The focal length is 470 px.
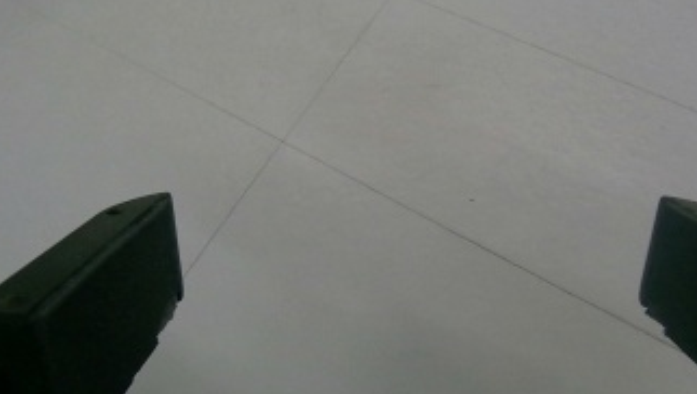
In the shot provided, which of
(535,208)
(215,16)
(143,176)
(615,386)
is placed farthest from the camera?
(215,16)

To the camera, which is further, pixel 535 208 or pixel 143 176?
pixel 143 176

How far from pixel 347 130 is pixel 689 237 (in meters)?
0.139

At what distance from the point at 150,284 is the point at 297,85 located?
0.453 ft

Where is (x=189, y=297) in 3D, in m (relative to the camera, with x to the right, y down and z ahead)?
(-0.058, 0.037, 0.175)

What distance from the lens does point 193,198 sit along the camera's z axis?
19.0cm

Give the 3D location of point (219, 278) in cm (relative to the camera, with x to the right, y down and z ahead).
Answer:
(-4.7, 3.0, 17.7)

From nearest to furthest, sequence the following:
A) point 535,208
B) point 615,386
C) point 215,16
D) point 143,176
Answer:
point 615,386 → point 535,208 → point 143,176 → point 215,16

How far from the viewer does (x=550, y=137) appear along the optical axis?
0.605 ft

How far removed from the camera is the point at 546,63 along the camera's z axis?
0.197 metres

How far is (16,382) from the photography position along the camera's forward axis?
0.195 feet

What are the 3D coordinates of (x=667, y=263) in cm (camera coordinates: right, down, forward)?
(5.3, 1.1, 7.6)

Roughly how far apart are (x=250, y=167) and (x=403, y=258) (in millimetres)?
72

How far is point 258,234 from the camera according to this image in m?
0.182

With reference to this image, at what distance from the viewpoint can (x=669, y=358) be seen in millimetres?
152

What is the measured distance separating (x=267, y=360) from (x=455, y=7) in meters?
0.170

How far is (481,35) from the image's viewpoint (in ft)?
0.674

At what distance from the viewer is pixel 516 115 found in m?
0.189

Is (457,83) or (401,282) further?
(457,83)

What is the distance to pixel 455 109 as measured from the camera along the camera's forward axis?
0.193 meters

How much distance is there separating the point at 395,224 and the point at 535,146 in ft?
0.212

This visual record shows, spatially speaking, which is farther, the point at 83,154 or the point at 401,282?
the point at 83,154

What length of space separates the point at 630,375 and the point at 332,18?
7.28 inches
